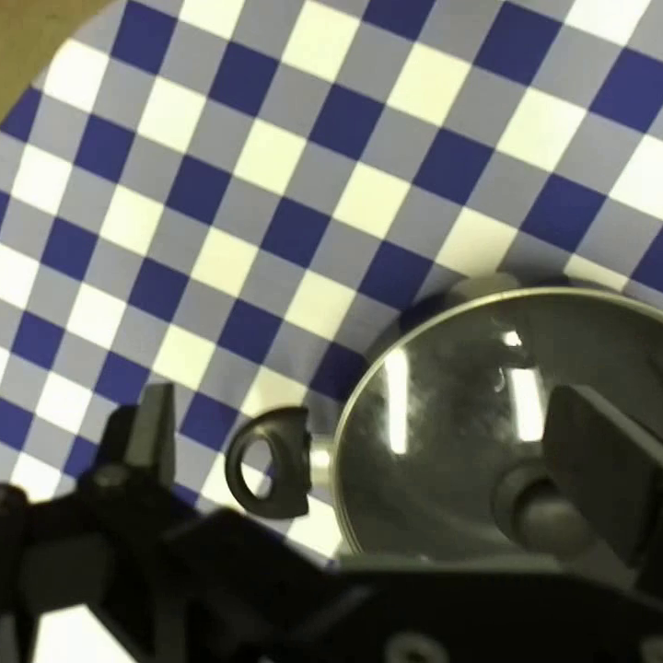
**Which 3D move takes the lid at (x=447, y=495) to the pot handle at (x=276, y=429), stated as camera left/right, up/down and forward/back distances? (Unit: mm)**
Left 114 millimetres, up 45 millimetres, back 6 millimetres.

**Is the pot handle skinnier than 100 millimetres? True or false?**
True.

